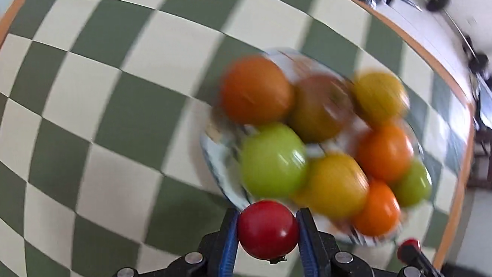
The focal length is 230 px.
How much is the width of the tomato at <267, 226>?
1.2 in
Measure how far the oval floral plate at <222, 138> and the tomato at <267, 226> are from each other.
4.2 in
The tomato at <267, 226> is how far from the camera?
4.3 in
